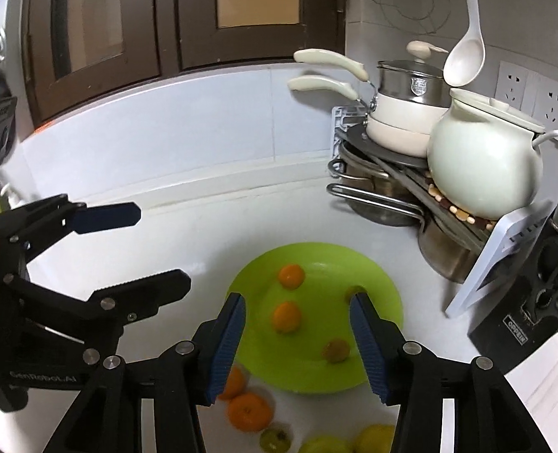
**Question:** Depth reading at the point at column 459, row 253, in cm?
**Answer:** 29.2 cm

**Question:** Depth reading at the point at column 324, row 423, in cm?
**Answer:** 20.2 cm

**Question:** Depth reading at the point at column 359, row 160, in cm?
**Answer:** 39.1 cm

**Question:** Depth reading at the point at column 272, row 431, in cm?
**Answer:** 18.5 cm

**Question:** Depth reading at the point at column 379, row 241, in cm?
**Answer:** 40.7 cm

**Question:** Depth reading at the point at column 171, row 112, in cm?
**Answer:** 42.8 cm

**Question:** What's the camera's distance to the point at column 478, row 312, in cm?
**Answer:** 27.4 cm

